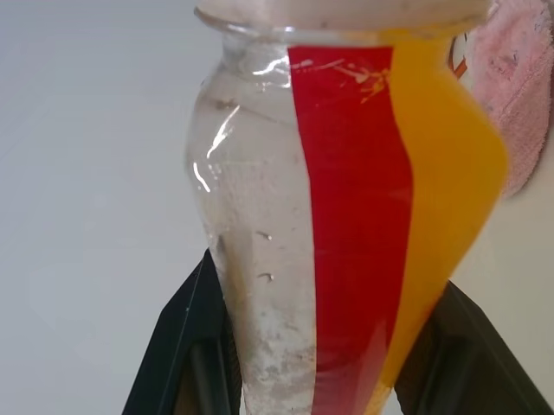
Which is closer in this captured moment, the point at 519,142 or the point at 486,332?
the point at 486,332

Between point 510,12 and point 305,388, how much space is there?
1.296 ft

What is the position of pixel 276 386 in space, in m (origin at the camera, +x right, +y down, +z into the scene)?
(0.000, 0.038, 0.074)

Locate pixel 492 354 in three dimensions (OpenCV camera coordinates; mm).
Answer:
(41, 27, 64)

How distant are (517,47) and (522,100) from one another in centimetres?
5.6

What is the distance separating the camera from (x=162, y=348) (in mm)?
62

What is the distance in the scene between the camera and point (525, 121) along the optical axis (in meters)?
0.284

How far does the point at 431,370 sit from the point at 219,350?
4.2 cm

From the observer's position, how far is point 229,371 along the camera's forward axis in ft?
0.225

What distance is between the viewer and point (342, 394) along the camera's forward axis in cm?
7.4

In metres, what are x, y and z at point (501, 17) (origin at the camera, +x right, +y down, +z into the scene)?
(0.215, -0.186, 0.324)

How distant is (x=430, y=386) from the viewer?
68mm

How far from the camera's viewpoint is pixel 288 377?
2.87 inches

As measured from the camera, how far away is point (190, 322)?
6.5 centimetres

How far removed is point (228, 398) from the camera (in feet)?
0.231

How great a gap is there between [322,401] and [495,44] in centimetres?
37.8

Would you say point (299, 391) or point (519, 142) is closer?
point (299, 391)

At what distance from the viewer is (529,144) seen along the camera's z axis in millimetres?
295

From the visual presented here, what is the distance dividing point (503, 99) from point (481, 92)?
49mm
